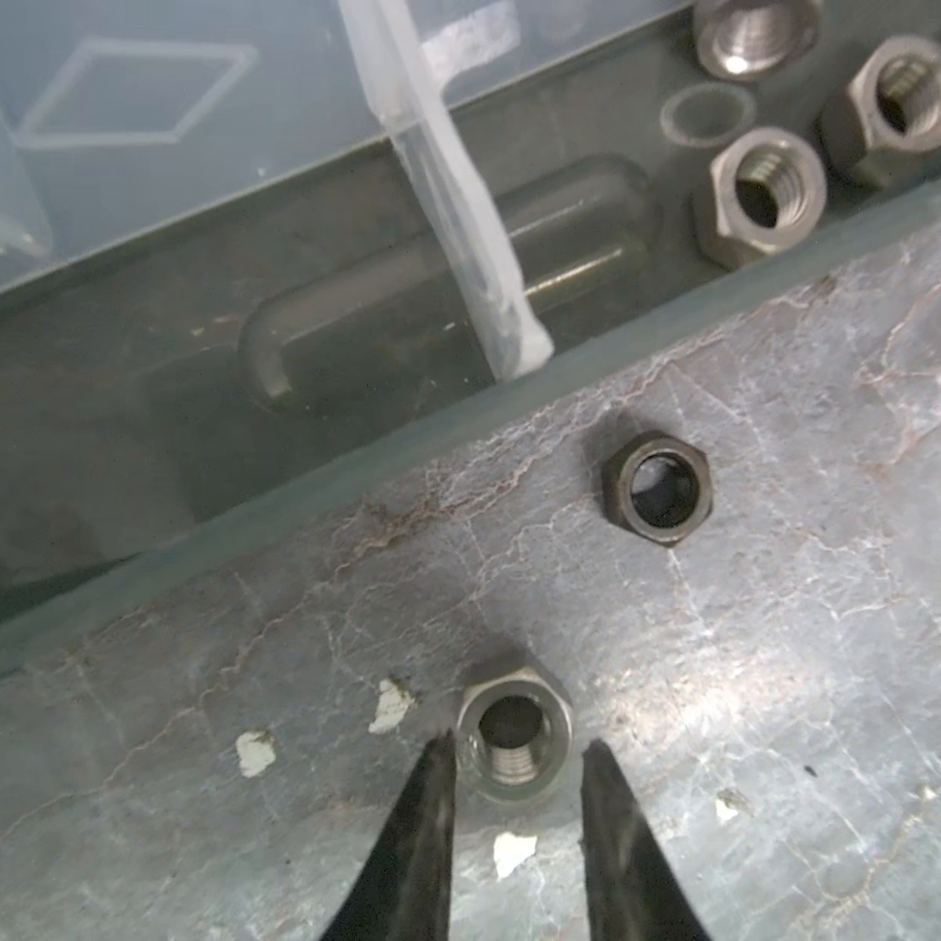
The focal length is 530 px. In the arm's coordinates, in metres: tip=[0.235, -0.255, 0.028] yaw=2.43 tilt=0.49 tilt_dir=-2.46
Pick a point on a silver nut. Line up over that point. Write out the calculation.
Silver nut: pixel (891, 115)
Spot straight below the gripper: (505, 716)
Error right in the image ≈ 0.088 m
Error up in the image ≈ 0.126 m
Image right, in the arm's axes = (cos(yaw), sin(yaw)) = (cos(2.43), sin(2.43)) = (-0.757, 0.653)
Image up, in the arm's axes = (-sin(yaw), cos(yaw)) = (-0.653, -0.757)
Move = error right × image right + error up × image up = 0.088 × (-0.757, 0.653) + 0.126 × (-0.653, -0.757) = (-0.149, -0.038) m
New position = tip + move = (0.235, -0.255) + (-0.149, -0.038) = (0.086, -0.293) m
Distance to move = √((-0.149)² + (-0.038)²) = 0.154 m
Already lined up (within 0.02 m)? 0.154 ≥ 0.02, so no
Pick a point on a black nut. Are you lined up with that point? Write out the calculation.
Black nut: pixel (655, 475)
Spot straight below the gripper: (505, 716)
Error right in the image ≈ 0.035 m
Error up in the image ≈ 0.050 m
Image right, in the arm's axes = (cos(yaw), sin(yaw)) = (cos(2.43), sin(2.43)) = (-0.757, 0.653)
Image up, in the arm's axes = (-sin(yaw), cos(yaw)) = (-0.653, -0.757)
Move = error right × image right + error up × image up = 0.035 × (-0.757, 0.653) + 0.050 × (-0.653, -0.757) = (-0.059, -0.015) m
New position = tip + move = (0.235, -0.255) + (-0.059, -0.015) = (0.176, -0.270) m
Distance to move = √((-0.059)² + (-0.015)²) = 0.061 m
Lined up (within 0.02 m)? 0.061 ≥ 0.02, so no
